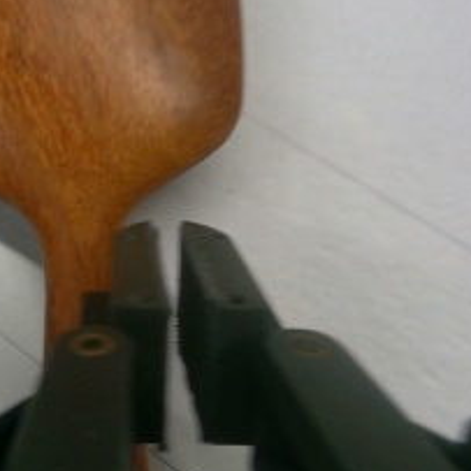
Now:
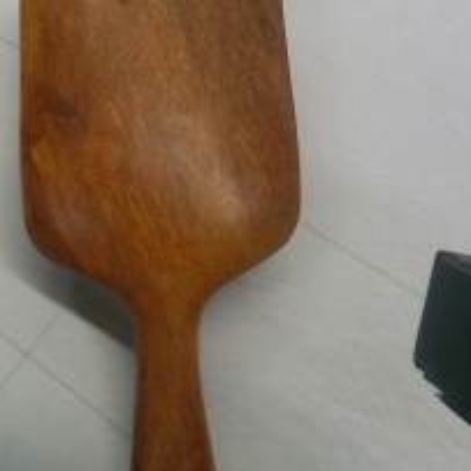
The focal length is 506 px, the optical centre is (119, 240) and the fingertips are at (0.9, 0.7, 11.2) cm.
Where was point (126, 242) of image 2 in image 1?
[21, 145]
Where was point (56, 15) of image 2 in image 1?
out of view
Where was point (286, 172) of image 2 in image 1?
[224, 51]
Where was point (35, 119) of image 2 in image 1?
out of view
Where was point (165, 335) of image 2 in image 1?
[72, 256]
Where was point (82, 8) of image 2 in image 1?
out of view
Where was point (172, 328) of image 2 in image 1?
[81, 247]
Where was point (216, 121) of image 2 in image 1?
out of view
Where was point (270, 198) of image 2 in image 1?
[201, 84]
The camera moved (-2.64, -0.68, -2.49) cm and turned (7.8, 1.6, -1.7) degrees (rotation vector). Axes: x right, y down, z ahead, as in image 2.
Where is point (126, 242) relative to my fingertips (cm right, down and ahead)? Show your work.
Match in image 1: (21, 145)
Lens distortion: small
Without the rotation = (21, 145) rotated by (-7.8, -1.6, 1.7) degrees = (10, 212)
Parallax in x = 10 − 126 = -116 px
Pixels from centre = 10 − 119 = -109 px
Depth = (focal length × move right − pixels from centre × move ahead) / parallax = (506 × (-2.64) − (-109) × (-2.49)) / (-116) = (-1335.84 − 271.41) / (-116) = -1607.25 / (-116) = 13.9 cm
Right of the camera = (x − centre x) × depth / focal length = (126 − 119) × 13.9 / 506 = 0.2 cm
Down from the camera = (y − centre y) × depth / focal length = (242 − 240) × 13.9 / 506 = 0.1 cm
Offset = (right, down, depth) − fingertips = (0.2, 0.1, 13.9) − (0.9, 0.7, 11.2) = (-0.7, -0.6, 2.7) cm
Is that point where the fingertips would close? no
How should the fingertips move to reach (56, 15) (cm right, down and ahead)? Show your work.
Match in image 1: out of view, so can't triangulate
Estimated depth ≈ 14.7 cm
Right of the camera = (x − centre x) × depth / focal length = (56 − 119) × 14.7 / 506 = -1.8 cm
Down from the camera = (y − centre y) × depth / focal length = (15 − 240) × 14.7 / 506 = -6.5 cm
Offset = (right, down, depth) − fingertips = (-1.8, -6.5, 14.7) − (0.9, 0.7, 11.2) = (-2.7, -7.2, 3.5) cm
Is that point where the fingertips would close? no
